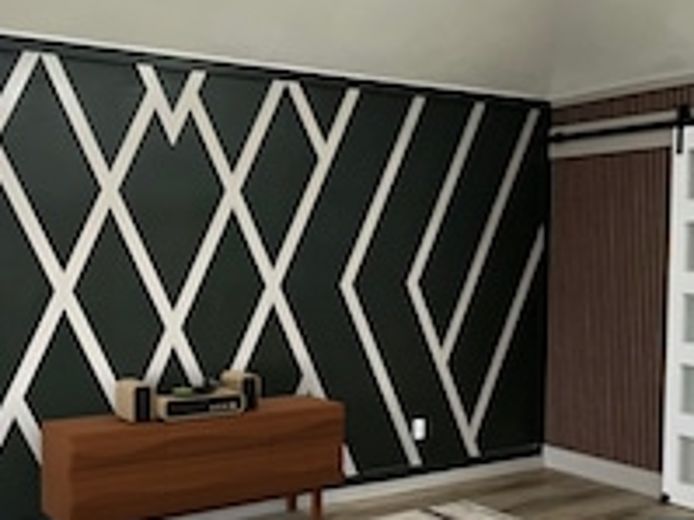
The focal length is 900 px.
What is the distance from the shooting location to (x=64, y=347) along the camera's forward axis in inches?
177

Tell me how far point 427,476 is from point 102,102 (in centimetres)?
308

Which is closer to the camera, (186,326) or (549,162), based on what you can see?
(186,326)

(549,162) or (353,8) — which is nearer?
(353,8)

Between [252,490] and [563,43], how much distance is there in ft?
11.1

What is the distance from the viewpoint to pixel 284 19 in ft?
15.9

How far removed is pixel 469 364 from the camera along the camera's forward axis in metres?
6.07

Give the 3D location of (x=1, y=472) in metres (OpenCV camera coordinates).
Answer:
(-1.72, 1.06, 4.28)

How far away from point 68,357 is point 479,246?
287cm

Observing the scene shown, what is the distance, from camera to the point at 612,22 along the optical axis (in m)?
5.48

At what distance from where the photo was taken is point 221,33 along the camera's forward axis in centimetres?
478

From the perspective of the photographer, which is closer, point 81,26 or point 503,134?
point 81,26

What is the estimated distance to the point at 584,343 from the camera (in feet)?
20.3

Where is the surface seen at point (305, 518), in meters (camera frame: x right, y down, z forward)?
(-0.26, 1.47, 5.05)

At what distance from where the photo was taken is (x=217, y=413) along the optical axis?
15.1 feet

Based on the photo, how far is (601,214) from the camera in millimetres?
6096

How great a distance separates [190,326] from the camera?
4911 millimetres

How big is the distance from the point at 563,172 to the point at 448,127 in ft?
3.13

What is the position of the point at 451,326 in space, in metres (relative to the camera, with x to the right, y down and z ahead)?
(0.66, 0.45, 6.00)

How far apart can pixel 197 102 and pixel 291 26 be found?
25.7 inches

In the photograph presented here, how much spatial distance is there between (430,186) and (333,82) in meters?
0.96
